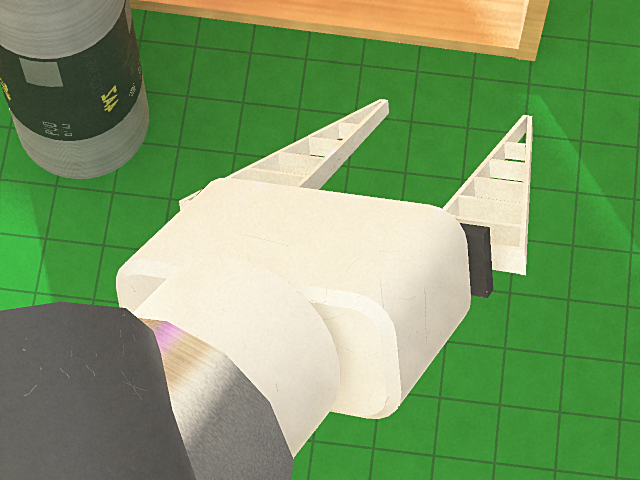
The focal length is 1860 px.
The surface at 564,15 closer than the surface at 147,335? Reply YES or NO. NO
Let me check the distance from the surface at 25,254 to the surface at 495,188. 0.281 m
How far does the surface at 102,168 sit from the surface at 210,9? 0.092 m
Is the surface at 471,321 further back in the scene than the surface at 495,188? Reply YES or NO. YES
